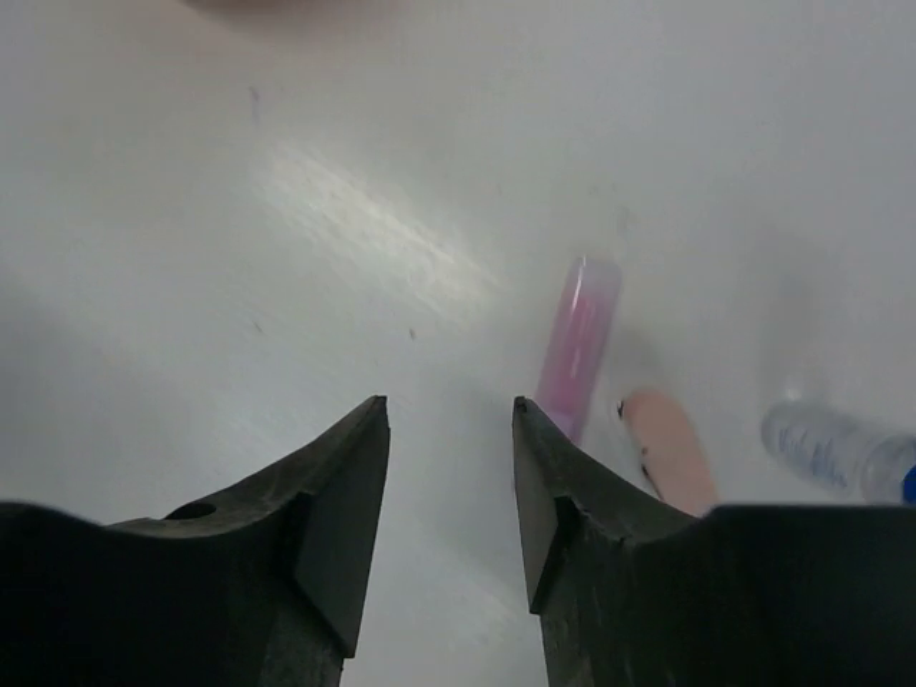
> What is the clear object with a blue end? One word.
Bottle
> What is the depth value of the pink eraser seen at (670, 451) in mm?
About 231 millimeters
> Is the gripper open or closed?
It is open.
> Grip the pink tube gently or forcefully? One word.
Gently
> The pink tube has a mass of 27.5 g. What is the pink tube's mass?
The pink tube's mass is 27.5 g.
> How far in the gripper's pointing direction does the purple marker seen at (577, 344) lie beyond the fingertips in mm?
About 89 millimeters
